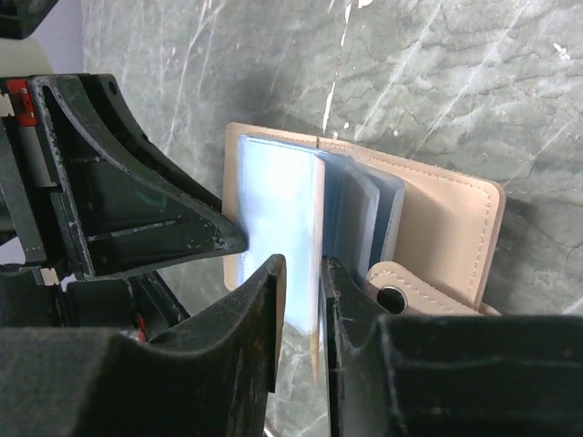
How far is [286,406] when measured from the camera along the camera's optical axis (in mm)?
247

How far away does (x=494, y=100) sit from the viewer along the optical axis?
0.128m

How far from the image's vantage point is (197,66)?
29.6 cm

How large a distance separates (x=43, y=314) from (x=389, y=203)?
35.0 cm

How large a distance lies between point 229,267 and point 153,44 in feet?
0.740

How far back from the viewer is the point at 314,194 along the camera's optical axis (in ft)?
0.549

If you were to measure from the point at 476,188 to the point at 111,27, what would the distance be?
0.458 metres

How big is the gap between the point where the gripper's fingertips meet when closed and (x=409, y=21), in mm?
104

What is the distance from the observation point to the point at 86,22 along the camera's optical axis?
0.525 meters

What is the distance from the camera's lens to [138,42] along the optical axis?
384mm

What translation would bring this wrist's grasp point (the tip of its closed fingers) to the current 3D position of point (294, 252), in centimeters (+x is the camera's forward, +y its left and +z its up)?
(4.2, 0.3, 0.1)

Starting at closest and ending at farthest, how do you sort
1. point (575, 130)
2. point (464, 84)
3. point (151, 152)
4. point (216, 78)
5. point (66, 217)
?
point (575, 130) → point (464, 84) → point (66, 217) → point (151, 152) → point (216, 78)

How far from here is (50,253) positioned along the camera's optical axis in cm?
20.1

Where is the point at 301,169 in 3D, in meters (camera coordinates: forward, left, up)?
(0.175, -0.004, 0.021)

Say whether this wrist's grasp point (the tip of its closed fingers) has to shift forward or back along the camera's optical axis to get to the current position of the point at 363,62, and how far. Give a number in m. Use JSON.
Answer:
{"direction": "forward", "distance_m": 0.022}

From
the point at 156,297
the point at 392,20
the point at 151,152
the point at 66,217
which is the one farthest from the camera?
the point at 156,297

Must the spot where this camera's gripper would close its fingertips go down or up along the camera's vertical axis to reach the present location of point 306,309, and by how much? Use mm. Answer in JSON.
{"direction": "down", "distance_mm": 27}

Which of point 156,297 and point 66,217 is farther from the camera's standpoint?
point 156,297

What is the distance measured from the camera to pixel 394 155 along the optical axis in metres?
0.163

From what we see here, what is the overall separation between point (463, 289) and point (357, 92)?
9.8cm

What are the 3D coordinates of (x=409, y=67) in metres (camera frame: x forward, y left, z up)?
(0.153, -0.047, 0.060)

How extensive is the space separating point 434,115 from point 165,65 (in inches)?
10.50

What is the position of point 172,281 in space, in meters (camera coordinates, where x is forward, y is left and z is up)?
(0.379, 0.111, -0.059)

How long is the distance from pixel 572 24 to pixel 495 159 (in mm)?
44

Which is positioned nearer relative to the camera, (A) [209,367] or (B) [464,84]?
(A) [209,367]

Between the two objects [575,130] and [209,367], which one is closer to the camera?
[209,367]

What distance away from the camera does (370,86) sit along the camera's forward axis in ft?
0.557
